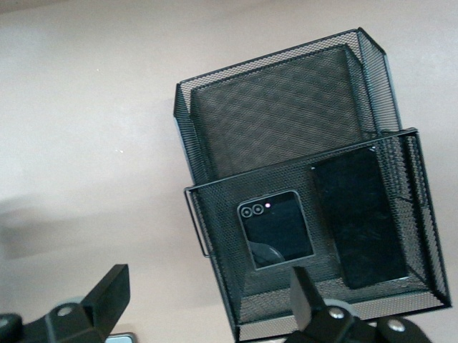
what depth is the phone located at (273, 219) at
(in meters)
0.32

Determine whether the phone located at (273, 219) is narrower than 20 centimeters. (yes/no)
Yes.

